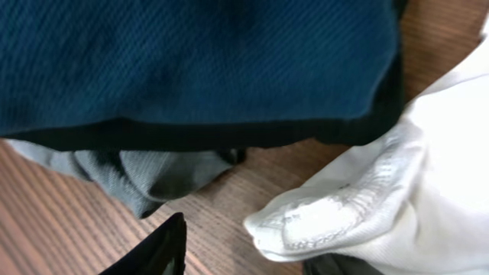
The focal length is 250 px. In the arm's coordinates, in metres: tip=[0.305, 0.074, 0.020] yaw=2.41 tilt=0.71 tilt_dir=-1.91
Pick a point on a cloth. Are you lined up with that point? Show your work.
Cloth: pixel (147, 178)
Where the gripper would land if lowered vertically: (260, 217)
Error right in the picture ≈ -0.038 m
Error up in the picture ≈ 0.018 m
Picture right, in the arm's axes = (cos(yaw), sin(yaw)) = (cos(2.41), sin(2.41)) = (-0.744, 0.668)
Picture up, in the arm's axes = (-sin(yaw), cos(yaw)) = (-0.668, -0.744)
Move = error right × picture right + error up × picture up = -0.038 × (-0.744, 0.668) + 0.018 × (-0.668, -0.744) = (0.016, -0.039) m
Target = tip + move = (0.305, 0.074) + (0.016, -0.039) = (0.321, 0.035) m
Distance to move = √(0.016² + (-0.039)²) = 0.042 m
Lined up (within 0.02 m)? 0.042 ≥ 0.02, so no
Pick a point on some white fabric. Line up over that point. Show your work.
White fabric: pixel (390, 209)
Where the gripper would land if lowered vertically: (260, 217)
Error right in the picture ≈ 0.052 m
Error up in the picture ≈ 0.008 m
Picture right, in the arm's axes = (cos(yaw), sin(yaw)) = (cos(2.41), sin(2.41)) = (-0.744, 0.668)
Picture up, in the arm's axes = (-sin(yaw), cos(yaw)) = (-0.668, -0.744)
Move = error right × picture right + error up × picture up = 0.052 × (-0.744, 0.668) + 0.008 × (-0.668, -0.744) = (-0.044, 0.029) m
Target = tip + move = (0.305, 0.074) + (-0.044, 0.029) = (0.261, 0.103) m
Distance to move = √((-0.044)² + 0.029²) = 0.053 m
Already lined up (within 0.02 m)? 0.053 ≥ 0.02, so no
